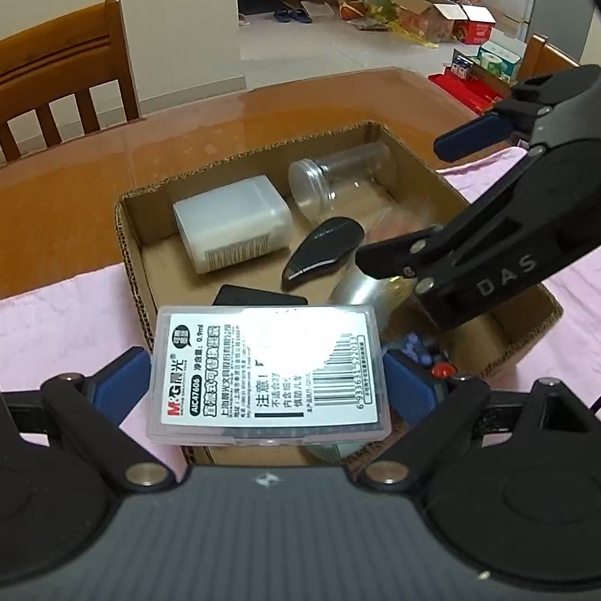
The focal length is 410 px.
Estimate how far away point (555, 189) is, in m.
0.104
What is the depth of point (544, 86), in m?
0.170
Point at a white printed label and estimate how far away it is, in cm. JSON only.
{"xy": [251, 367], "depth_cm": 13.9}
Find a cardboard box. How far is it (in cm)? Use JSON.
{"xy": [474, 30], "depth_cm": 262.2}
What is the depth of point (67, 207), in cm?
40.9
